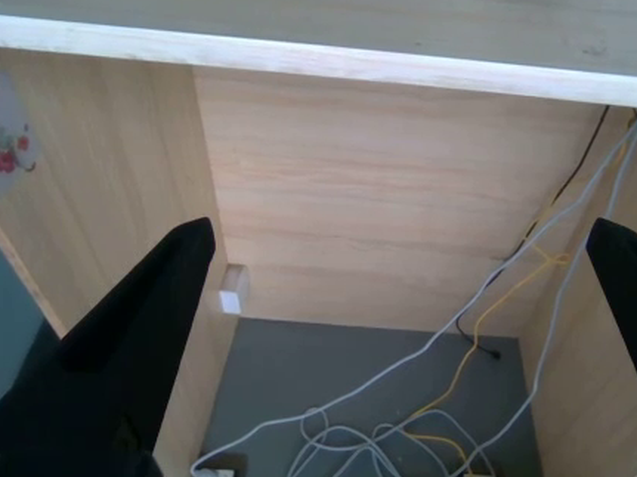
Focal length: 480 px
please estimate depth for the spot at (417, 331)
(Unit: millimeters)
1213mm
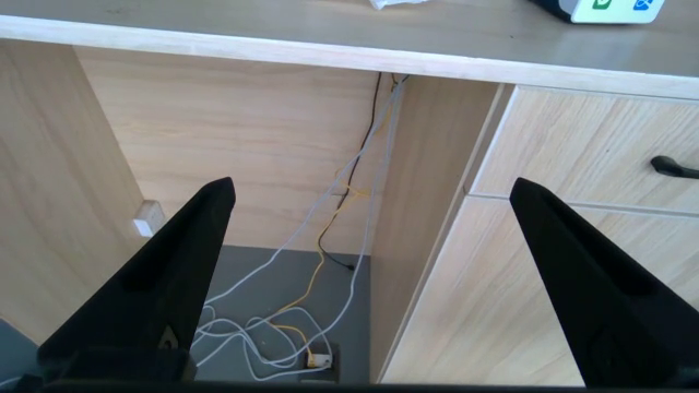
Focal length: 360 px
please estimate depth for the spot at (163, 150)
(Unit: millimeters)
964mm
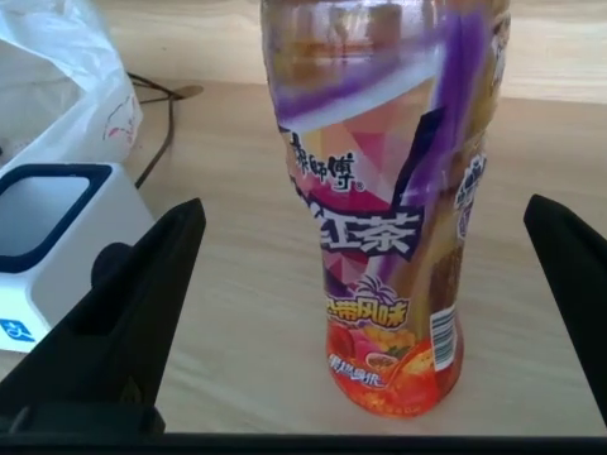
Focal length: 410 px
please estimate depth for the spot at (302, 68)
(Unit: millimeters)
96mm
